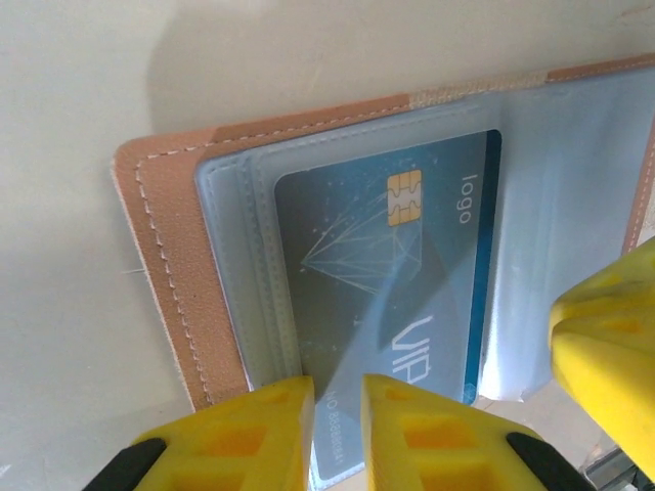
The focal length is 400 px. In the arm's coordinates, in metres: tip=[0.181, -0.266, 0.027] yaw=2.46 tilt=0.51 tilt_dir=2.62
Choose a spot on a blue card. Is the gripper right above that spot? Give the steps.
Blue card: at (389, 276)
Spot straight below the gripper: (329, 388)
Offset right in the picture ≈ 0.016 m
Offset up in the picture ≈ 0.027 m
Picture right, in the arm's axes = (cos(yaw), sin(yaw)) = (cos(2.46), sin(2.46)) = (-0.777, 0.630)
Picture up, in the arm's axes = (-sin(yaw), cos(yaw)) = (-0.630, -0.777)
Move = offset right × picture right + offset up × picture up = 0.016 × (-0.777, 0.630) + 0.027 × (-0.630, -0.777) = (-0.029, -0.011) m
Target = tip + move = (0.181, -0.266) + (-0.029, -0.011) = (0.152, -0.277) m
Length of the move = √((-0.029)² + (-0.011)²) = 0.031 m
Lined up (within 0.02 m)? 0.031 ≥ 0.02, so no
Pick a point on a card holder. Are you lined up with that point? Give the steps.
Card holder: at (169, 276)
Spot straight below the gripper: (329, 388)
Offset right in the picture ≈ -0.030 m
Offset up in the picture ≈ 0.035 m
Picture right, in the arm's axes = (cos(yaw), sin(yaw)) = (cos(2.46), sin(2.46)) = (-0.777, 0.630)
Picture up, in the arm's axes = (-sin(yaw), cos(yaw)) = (-0.630, -0.777)
Move = offset right × picture right + offset up × picture up = -0.030 × (-0.777, 0.630) + 0.035 × (-0.630, -0.777) = (0.001, -0.046) m
Target = tip + move = (0.181, -0.266) + (0.001, -0.046) = (0.182, -0.312) m
Length of the move = √(0.001² + (-0.046)²) = 0.046 m
Lined up (within 0.02 m)? 0.046 ≥ 0.02, so no
